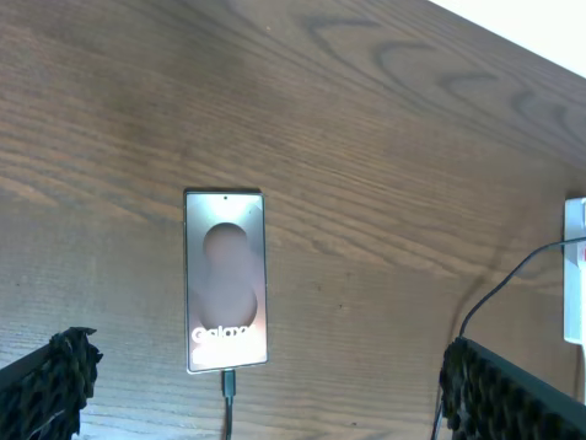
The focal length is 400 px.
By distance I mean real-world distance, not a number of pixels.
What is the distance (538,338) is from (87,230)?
57.5 cm

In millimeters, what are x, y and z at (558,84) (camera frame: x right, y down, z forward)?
(404, -208, 631)

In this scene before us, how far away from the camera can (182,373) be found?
13.85 inches

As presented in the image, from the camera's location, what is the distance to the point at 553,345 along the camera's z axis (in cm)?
56.7

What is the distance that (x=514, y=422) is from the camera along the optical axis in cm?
7.9

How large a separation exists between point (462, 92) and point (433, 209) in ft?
0.555

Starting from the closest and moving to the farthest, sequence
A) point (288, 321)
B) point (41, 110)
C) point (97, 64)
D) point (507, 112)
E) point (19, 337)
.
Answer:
point (19, 337)
point (41, 110)
point (97, 64)
point (288, 321)
point (507, 112)

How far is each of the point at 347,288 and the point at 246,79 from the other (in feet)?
0.797

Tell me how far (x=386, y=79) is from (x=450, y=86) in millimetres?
103

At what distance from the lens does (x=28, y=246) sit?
0.309 meters

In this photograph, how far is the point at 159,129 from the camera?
36.3cm

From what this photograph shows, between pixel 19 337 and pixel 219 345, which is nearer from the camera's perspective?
pixel 19 337

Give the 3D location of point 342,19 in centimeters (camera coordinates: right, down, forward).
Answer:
(5.6, -23.3, 46.6)

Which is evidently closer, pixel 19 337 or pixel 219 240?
pixel 19 337

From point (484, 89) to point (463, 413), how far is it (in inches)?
22.01

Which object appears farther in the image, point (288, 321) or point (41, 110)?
point (288, 321)

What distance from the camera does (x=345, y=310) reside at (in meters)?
0.430

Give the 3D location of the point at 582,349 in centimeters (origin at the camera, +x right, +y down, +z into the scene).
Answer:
(40.2, 18.1, 57.5)

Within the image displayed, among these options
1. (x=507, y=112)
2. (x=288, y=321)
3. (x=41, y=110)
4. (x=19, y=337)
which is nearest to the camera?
(x=19, y=337)

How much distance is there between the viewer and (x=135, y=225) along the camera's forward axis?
34.6cm

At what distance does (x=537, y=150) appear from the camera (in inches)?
23.36

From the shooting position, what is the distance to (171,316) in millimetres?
352

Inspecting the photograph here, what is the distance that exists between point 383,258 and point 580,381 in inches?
14.80
